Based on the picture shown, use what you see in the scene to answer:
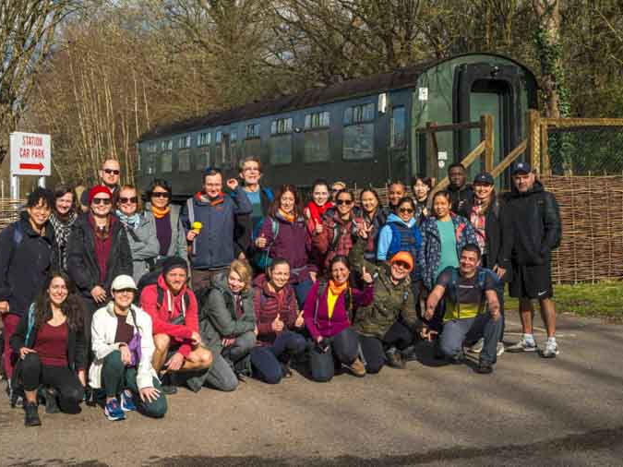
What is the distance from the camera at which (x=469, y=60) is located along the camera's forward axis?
17.2 m

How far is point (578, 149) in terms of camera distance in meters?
18.8

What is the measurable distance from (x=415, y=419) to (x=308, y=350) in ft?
5.89

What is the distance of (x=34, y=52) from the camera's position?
613 inches

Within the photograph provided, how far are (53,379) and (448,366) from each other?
143 inches

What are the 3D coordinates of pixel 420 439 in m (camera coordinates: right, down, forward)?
(0.70, 1.33, 5.91)

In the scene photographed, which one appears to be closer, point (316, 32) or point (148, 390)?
point (148, 390)

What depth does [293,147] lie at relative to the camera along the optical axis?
65.3 feet

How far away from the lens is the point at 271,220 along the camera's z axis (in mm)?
8767

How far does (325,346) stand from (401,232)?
60.0 inches

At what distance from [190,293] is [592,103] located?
18.4 m

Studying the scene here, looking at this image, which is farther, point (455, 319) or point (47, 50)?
point (47, 50)

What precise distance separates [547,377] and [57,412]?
406 cm

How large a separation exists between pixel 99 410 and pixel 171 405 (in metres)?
0.54

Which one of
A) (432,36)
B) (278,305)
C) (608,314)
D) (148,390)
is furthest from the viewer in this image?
(432,36)

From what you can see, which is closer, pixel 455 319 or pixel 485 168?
pixel 455 319

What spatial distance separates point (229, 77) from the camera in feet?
106

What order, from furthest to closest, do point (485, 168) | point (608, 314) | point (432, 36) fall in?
point (432, 36), point (485, 168), point (608, 314)

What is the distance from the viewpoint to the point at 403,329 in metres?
8.37

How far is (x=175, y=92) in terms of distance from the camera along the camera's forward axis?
111 ft

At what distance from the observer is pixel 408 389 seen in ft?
24.7

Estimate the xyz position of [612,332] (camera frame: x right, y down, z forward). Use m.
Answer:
(3.31, 1.09, 10.13)

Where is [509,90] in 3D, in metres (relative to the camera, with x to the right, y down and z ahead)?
(3.82, -2.76, 17.79)
